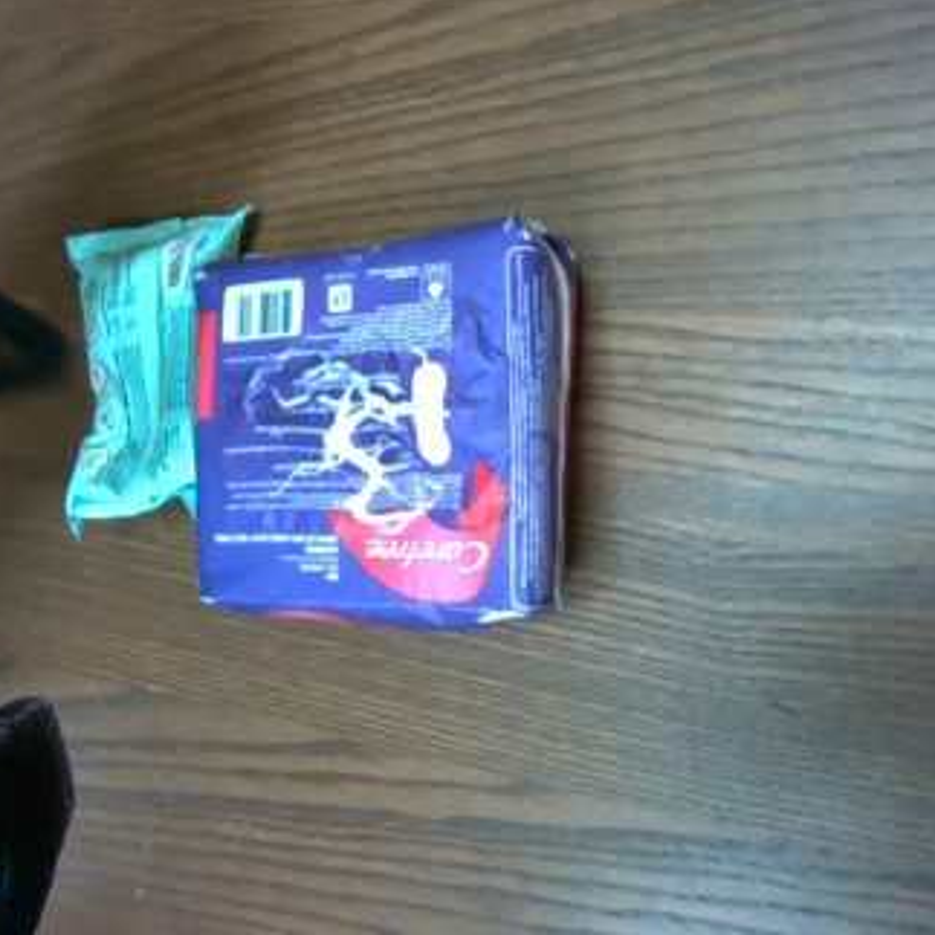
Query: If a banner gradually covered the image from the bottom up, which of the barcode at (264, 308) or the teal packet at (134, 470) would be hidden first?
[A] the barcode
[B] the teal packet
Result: B
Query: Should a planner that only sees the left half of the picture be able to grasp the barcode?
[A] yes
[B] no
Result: A
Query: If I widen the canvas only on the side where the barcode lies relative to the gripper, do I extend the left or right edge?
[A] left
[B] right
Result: A
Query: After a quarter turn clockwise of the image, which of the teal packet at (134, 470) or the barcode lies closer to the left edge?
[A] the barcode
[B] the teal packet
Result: B
